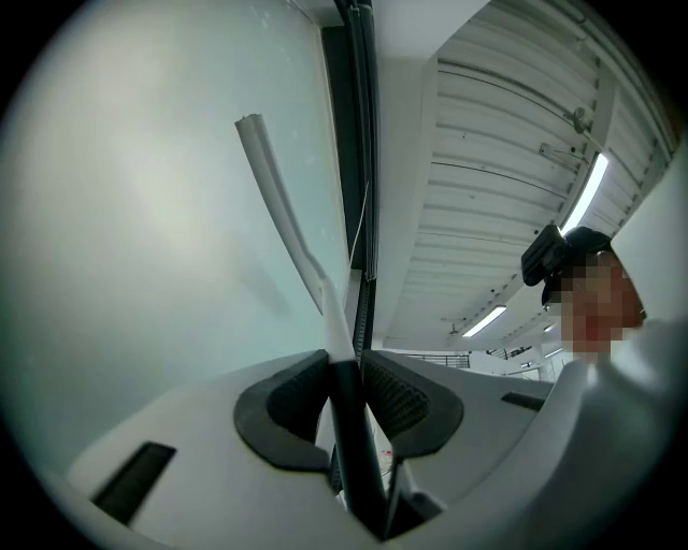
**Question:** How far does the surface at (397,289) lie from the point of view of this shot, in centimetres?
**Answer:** 200.4 cm

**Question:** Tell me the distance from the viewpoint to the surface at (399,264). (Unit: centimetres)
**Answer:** 169.1 cm

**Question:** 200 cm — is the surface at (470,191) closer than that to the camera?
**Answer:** yes

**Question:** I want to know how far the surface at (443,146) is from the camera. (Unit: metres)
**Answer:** 0.958 m

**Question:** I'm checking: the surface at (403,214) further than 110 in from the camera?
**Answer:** no

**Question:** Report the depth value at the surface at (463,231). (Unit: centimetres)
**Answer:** 145.1 cm

